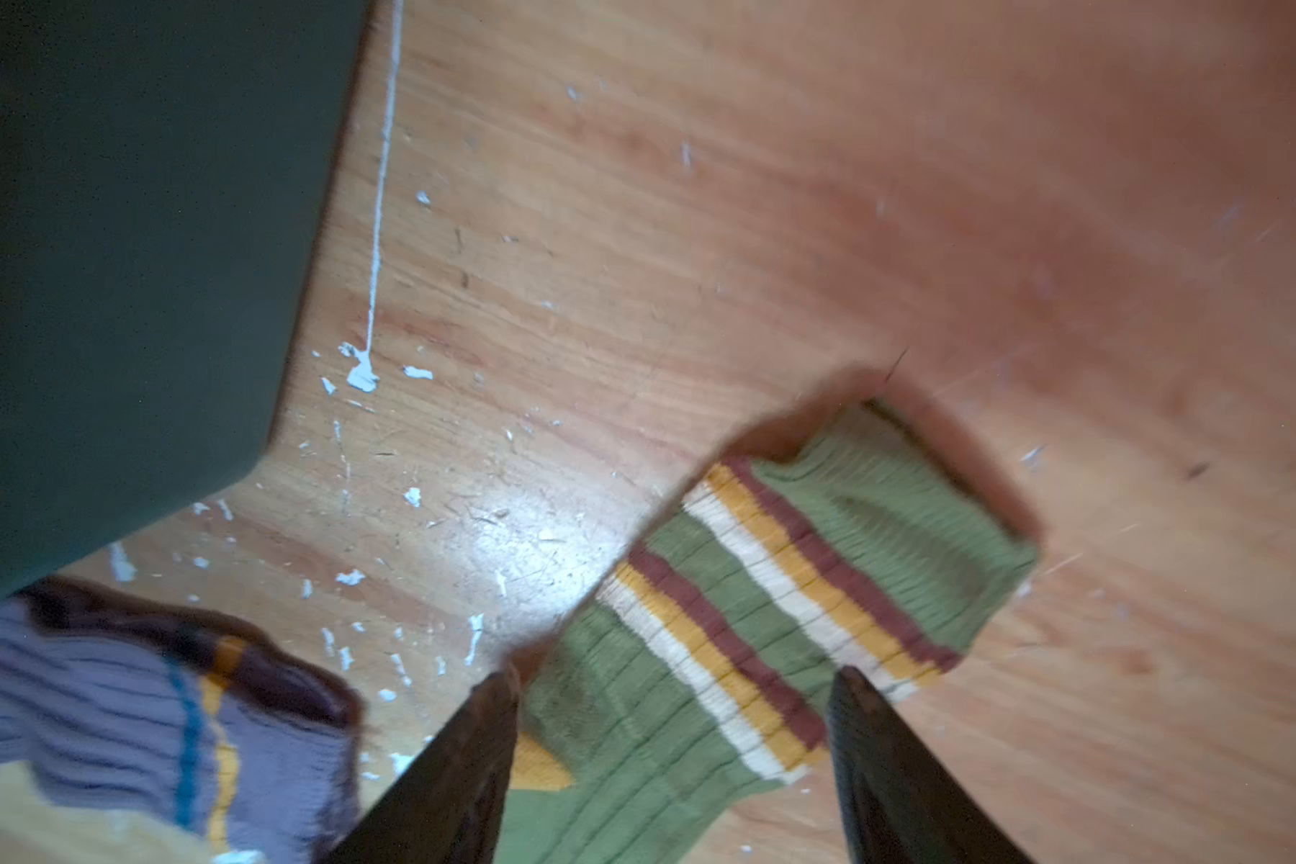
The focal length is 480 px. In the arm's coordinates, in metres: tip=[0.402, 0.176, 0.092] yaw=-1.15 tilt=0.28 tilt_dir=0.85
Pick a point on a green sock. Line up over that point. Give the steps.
Green sock: at (823, 562)
Spot straight below the gripper: (694, 533)
Offset right in the picture ≈ 0.042 m
Offset up in the picture ≈ -0.006 m
Picture right, in the arm's axes = (cos(yaw), sin(yaw)) = (cos(-1.15), sin(-1.15)) = (0.408, -0.913)
Picture up, in the arm's axes = (-sin(yaw), cos(yaw)) = (0.913, 0.408)
Move = offset right · picture right + offset up · picture up = 0.042 · (0.408, -0.913) + (-0.006) · (0.913, 0.408) = (0.012, -0.041) m
Goal = tip + move = (0.402, 0.176) + (0.012, -0.041) = (0.414, 0.135) m
Distance to move = √(0.012² + (-0.041)²) = 0.043 m
Lined up before the move (within 0.02 m)? 0.043 ≥ 0.02, so no
